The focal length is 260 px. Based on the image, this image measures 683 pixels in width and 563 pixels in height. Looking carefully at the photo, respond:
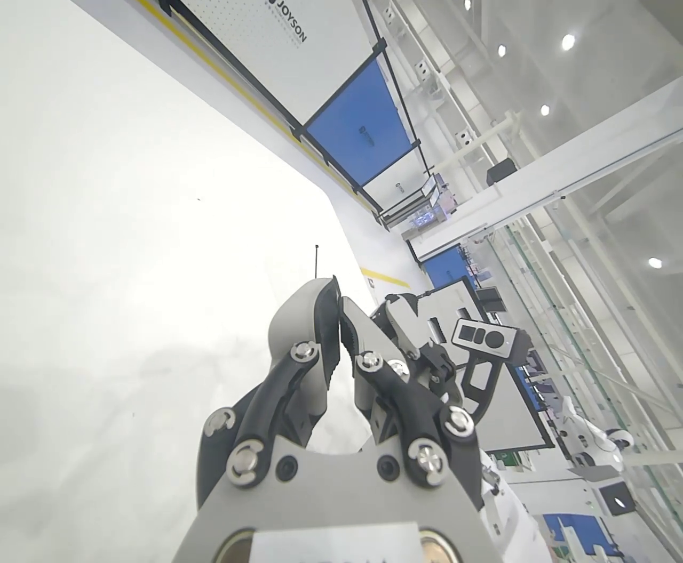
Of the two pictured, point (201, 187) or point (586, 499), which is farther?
point (586, 499)

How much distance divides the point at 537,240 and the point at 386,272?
3105 millimetres

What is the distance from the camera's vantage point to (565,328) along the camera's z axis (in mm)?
3842

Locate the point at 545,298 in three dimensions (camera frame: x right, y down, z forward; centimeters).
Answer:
(346.0, 0.2, 397.9)

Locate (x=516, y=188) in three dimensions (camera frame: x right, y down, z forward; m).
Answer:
(2.353, -1.443, 3.151)

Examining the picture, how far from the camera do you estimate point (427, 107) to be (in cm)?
408.4

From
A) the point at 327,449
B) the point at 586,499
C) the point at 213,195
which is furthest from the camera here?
the point at 586,499

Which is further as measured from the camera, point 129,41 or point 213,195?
point 129,41

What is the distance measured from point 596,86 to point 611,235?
2021 mm

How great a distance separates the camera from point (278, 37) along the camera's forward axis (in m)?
1.610

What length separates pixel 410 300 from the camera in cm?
21.2

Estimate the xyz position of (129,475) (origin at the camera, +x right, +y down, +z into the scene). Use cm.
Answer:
(-13.1, 11.1, 14.6)

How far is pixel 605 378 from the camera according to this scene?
11.525ft

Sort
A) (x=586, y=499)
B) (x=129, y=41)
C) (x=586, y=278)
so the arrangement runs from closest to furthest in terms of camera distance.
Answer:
(x=129, y=41)
(x=586, y=499)
(x=586, y=278)

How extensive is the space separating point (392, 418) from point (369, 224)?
3.253 metres

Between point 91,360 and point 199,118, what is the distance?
1.215ft

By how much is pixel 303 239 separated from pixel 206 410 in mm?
340

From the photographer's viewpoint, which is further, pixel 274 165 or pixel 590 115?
pixel 590 115

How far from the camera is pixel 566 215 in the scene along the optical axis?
147.25 inches

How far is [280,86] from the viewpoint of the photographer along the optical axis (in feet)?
6.170

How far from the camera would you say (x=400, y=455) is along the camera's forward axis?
63mm

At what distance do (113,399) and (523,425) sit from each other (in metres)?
1.087

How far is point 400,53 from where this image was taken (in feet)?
12.667
